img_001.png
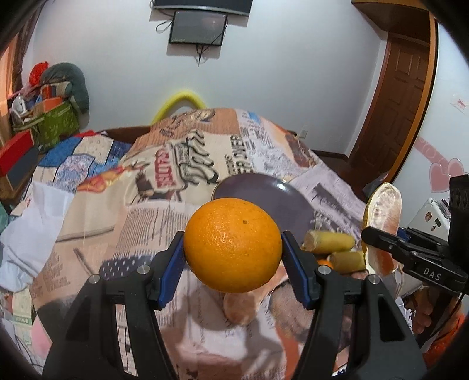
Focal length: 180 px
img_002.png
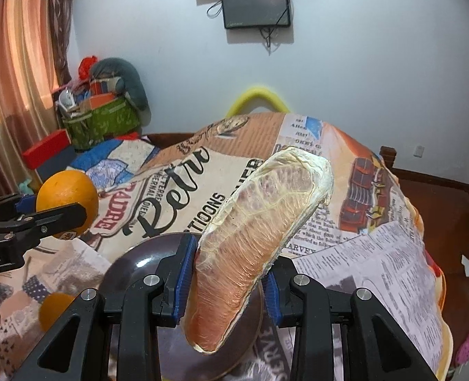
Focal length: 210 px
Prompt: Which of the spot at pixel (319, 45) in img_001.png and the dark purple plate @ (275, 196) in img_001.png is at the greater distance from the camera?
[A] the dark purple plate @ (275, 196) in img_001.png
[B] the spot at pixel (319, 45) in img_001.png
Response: B

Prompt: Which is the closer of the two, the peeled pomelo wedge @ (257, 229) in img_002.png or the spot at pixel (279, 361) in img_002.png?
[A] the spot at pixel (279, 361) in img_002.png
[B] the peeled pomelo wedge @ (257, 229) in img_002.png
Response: B

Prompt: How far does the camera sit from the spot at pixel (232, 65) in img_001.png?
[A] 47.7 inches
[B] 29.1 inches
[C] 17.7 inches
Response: A

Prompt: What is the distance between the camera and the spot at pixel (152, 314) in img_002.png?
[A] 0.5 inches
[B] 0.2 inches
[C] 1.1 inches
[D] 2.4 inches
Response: D

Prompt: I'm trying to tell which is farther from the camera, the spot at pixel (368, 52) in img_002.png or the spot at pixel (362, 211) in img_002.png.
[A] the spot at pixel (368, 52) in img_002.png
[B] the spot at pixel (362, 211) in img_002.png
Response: A

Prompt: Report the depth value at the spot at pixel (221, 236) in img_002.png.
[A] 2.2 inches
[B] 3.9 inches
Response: B

